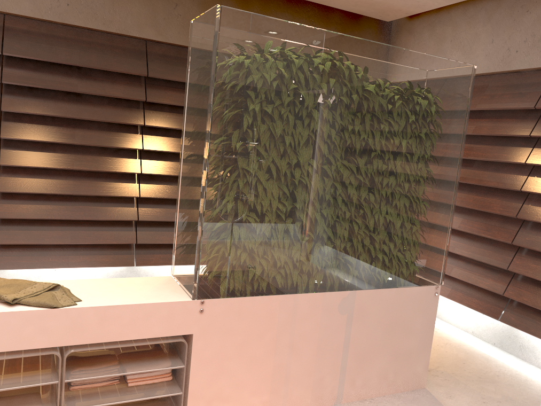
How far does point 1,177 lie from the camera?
3370mm

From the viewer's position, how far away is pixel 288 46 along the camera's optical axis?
6.57 ft

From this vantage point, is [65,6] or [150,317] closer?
[150,317]

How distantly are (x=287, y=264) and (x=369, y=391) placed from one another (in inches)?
36.5

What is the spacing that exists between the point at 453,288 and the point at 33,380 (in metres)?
3.14

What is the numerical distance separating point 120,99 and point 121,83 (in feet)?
0.42

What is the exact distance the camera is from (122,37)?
12.0 ft

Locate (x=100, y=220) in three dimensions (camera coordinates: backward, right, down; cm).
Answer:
(-376, -135, 14)

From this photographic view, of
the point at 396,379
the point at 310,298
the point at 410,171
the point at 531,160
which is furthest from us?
the point at 531,160

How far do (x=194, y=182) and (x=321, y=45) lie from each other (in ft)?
2.68

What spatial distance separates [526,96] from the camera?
10.9 feet

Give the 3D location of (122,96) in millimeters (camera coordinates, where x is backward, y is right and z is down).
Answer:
(-3594, -1127, -809)

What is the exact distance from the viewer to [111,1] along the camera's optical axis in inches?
139

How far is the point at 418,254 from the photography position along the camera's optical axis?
2.53m

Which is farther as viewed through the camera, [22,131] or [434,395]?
[22,131]

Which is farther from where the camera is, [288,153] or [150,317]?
[288,153]

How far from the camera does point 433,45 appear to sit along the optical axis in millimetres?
4172

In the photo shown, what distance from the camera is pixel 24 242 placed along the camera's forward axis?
3457 millimetres

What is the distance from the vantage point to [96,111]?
3563 millimetres

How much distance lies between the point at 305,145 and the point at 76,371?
134cm

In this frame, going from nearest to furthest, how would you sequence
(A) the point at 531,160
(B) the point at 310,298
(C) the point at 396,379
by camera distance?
1. (B) the point at 310,298
2. (C) the point at 396,379
3. (A) the point at 531,160

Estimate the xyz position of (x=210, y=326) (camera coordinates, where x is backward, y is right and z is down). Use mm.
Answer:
(-2054, -260, 536)

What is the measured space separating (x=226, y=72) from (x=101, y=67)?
1984 millimetres
